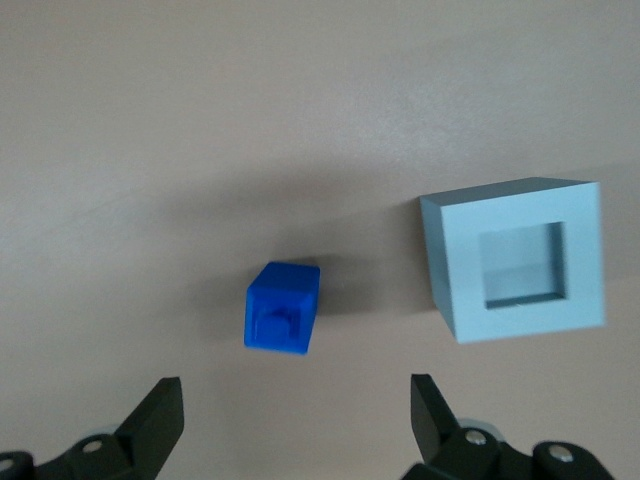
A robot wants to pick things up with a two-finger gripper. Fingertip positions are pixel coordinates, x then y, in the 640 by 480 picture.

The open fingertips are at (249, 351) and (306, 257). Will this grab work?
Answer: Yes

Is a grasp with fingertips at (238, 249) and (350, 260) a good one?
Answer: No

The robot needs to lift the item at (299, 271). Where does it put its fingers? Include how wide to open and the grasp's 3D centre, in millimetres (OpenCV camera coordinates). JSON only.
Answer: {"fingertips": [[239, 302], [329, 313]], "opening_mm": 68, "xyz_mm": [-30, 50, 288]}

